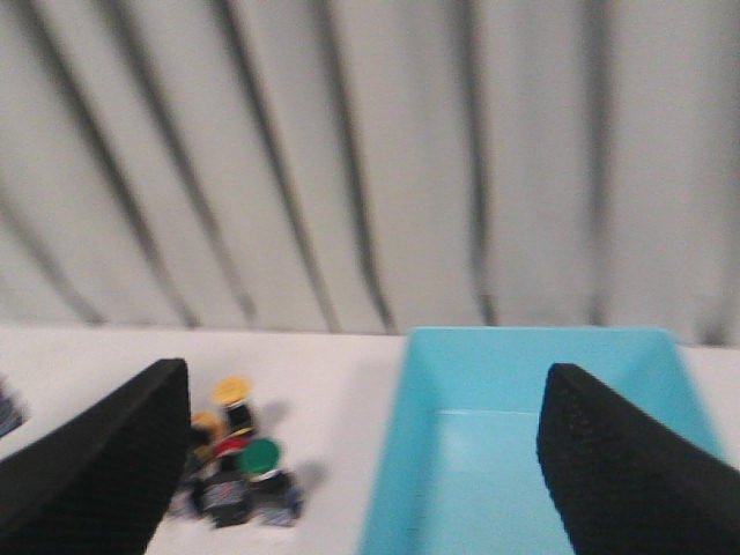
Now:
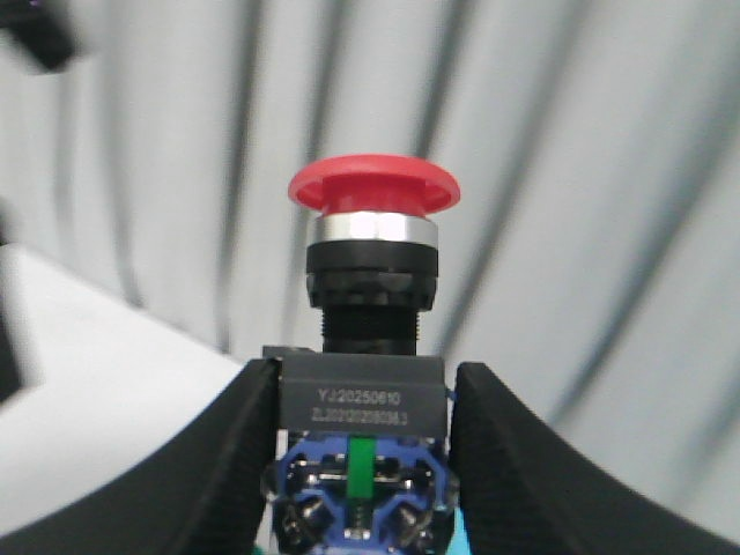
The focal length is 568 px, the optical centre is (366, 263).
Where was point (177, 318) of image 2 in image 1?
[139, 318]
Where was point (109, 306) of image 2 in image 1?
[75, 335]
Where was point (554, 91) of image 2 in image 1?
out of view
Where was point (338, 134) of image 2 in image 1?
[186, 86]
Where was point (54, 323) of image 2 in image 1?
[32, 368]
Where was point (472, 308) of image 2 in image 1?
[368, 186]
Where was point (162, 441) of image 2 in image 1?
hidden
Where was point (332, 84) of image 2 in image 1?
[160, 44]
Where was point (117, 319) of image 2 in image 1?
[87, 342]
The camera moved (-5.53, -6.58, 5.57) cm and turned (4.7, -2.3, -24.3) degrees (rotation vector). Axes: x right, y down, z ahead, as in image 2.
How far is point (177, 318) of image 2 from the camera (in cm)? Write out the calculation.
Same point in image 1: (139, 318)
Lens distortion: small
Corrected for the turn = (139, 318) rotated by (-4.7, 2.3, 24.3) degrees = (151, 270)
Parallax in y = 270 - 318 = -48 px
Pixels from centre = 270 - 263 = 7 px
Depth = (focal length · move down - pixels from centre · move ahead) / parallax = (568 · (-6.58) - 7 · 5.57) / (-48) = (-3737.44 - 38.99) / (-48) = -3776.43 / (-48) = 78.7 cm
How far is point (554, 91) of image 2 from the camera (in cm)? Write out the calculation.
Same point in image 1: out of view, so can't triangulate
Estimated depth ≈ 49.1 cm
